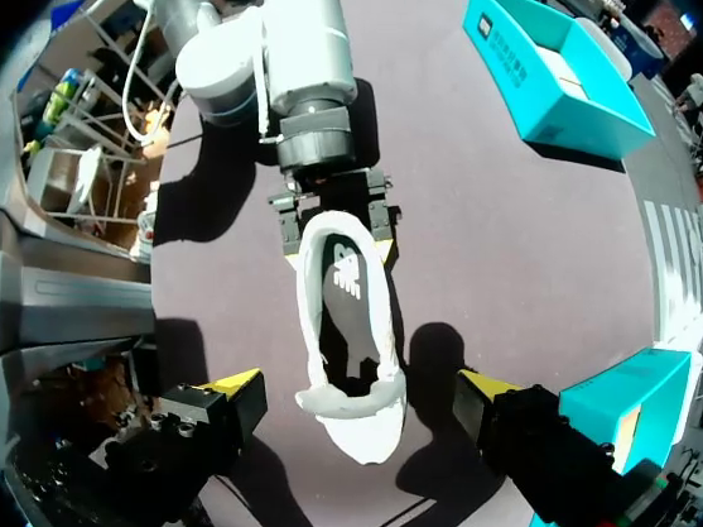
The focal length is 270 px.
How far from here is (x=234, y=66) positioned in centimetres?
21.1

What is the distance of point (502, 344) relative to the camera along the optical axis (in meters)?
0.305

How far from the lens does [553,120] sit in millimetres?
272

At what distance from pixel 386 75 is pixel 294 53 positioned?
24.1 cm

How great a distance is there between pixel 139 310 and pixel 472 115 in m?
0.901

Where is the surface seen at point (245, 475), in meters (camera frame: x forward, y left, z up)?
(0.300, 0.175, -0.335)

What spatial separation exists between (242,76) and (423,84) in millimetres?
299

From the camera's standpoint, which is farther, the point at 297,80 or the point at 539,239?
the point at 539,239

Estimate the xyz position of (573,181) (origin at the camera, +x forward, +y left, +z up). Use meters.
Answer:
(0.329, -0.386, 0.152)

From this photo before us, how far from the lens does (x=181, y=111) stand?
40.8cm

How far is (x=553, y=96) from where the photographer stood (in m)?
0.231

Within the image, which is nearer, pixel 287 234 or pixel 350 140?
pixel 350 140

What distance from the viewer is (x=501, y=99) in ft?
1.180

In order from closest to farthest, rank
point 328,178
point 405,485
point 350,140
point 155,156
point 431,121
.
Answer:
point 350,140 < point 328,178 < point 405,485 < point 431,121 < point 155,156

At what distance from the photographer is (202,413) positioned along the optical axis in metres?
0.062

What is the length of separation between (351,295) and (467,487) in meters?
0.356

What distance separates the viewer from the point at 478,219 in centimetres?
33.2

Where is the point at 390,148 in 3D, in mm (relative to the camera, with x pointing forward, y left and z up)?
(356, -55, 166)

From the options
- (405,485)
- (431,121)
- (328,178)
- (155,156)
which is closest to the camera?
(328,178)

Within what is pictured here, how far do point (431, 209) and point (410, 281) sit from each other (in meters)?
0.101

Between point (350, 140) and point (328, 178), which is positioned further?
point (328, 178)

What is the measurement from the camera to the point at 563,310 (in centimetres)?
30.2

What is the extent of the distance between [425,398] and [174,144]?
0.606m
